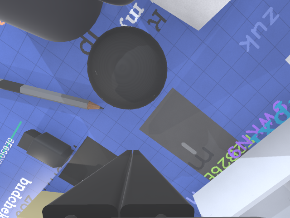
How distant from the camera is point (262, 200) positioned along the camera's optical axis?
0.150 m

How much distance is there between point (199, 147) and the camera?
0.138 m

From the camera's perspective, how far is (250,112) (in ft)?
0.426

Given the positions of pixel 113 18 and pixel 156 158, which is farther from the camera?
pixel 156 158

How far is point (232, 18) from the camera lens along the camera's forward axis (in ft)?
0.367

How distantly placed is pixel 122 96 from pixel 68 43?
0.089 meters

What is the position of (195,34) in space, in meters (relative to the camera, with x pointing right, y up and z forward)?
(0.046, 0.067, 0.115)

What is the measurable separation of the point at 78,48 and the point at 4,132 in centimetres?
12.2

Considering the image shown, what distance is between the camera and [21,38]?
115 mm

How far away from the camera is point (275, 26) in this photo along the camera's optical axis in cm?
11.3

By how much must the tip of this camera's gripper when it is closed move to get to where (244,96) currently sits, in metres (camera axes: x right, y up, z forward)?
(0.112, 0.057, 0.002)

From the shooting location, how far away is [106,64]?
2.65 inches

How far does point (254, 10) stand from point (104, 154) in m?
0.198

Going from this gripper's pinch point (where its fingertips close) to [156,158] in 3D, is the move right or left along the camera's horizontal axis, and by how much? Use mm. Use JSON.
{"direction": "right", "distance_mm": 25}

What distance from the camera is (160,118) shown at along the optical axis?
0.132m

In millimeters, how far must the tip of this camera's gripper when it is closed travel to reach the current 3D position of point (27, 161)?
123

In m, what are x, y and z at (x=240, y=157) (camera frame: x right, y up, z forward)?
(0.107, -0.054, 0.140)

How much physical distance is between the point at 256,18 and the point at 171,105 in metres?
0.106

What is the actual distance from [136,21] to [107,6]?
2.7 cm

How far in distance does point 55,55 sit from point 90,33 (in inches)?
1.55

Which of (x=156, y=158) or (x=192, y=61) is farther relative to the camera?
(x=156, y=158)

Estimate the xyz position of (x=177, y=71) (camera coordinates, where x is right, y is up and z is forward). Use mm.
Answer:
(31, 36, 121)

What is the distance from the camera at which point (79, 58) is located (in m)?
0.119
